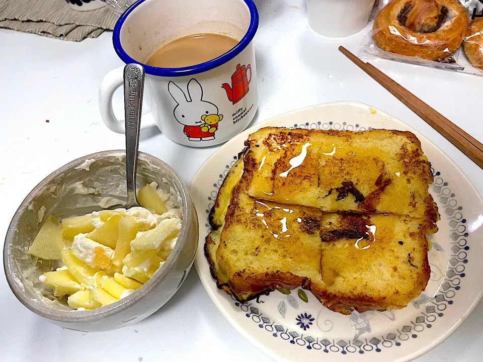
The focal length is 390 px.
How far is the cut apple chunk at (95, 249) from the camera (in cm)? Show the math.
Opposite edges: (72, 243), (111, 263)
Real size ~ 2.6 cm
Size in pixels = sqrt((111 - 72)**2 + (263 - 243)**2) = 44 px
Depth = focal length * real size / size in pixels = 390 * 2.6 / 44 = 23.0 cm
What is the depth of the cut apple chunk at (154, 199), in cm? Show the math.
Opposite edges: (141, 188), (161, 214)
Real size ~ 2.2 cm
Size in pixels = sqrt((161 - 141)**2 + (214 - 188)**2) = 33 px
Depth = focal length * real size / size in pixels = 390 * 2.2 / 33 = 26.0 cm
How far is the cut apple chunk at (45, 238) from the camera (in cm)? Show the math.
Opposite edges: (50, 215), (50, 260)
Real size ~ 2.8 cm
Size in pixels = 260 - 215 = 45 px
Depth = focal length * real size / size in pixels = 390 * 2.8 / 45 = 24.3 cm
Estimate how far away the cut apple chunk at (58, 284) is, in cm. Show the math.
Opposite edges: (38, 277), (83, 289)
Real size ~ 2.7 cm
Size in pixels = sqrt((83 - 38)**2 + (289 - 277)**2) = 47 px
Depth = focal length * real size / size in pixels = 390 * 2.7 / 47 = 22.4 cm
